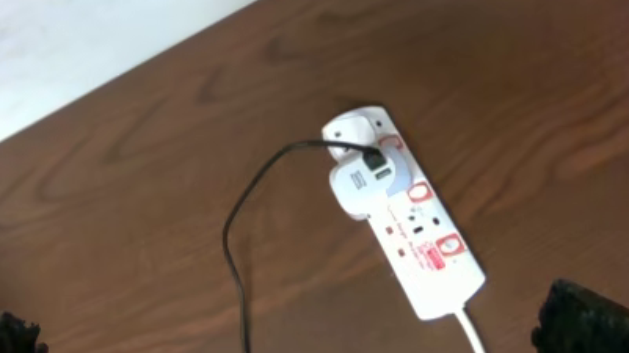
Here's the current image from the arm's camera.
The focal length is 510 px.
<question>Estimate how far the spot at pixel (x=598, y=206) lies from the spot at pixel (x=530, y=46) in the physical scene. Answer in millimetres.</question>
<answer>169 mm</answer>
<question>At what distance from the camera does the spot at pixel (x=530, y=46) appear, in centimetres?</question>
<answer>52.2 cm</answer>
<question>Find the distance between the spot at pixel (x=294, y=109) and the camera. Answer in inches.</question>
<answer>22.0 in</answer>
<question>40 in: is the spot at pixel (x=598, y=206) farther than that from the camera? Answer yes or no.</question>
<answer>no</answer>
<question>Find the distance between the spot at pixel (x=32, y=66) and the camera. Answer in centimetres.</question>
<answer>56.0 cm</answer>
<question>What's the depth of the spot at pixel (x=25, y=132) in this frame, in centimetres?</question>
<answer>64.1 cm</answer>
